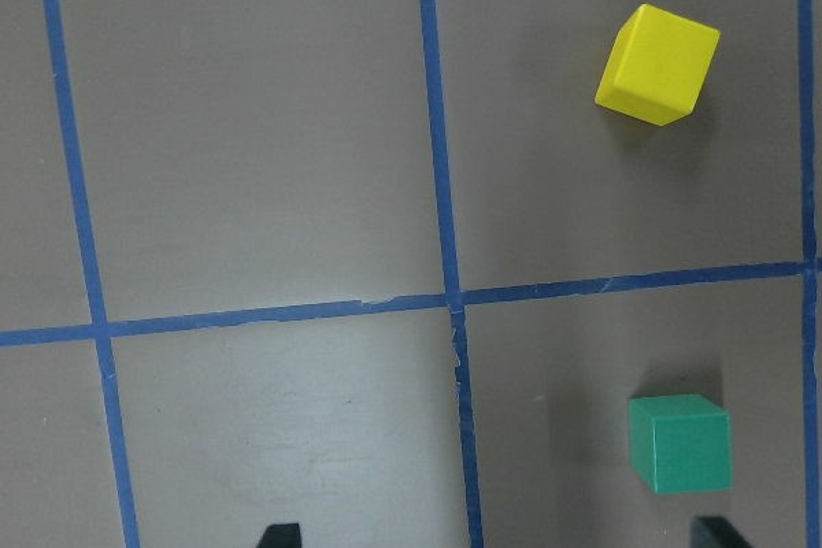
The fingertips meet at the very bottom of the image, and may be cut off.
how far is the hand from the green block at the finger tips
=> 267 millimeters from the fingertips.
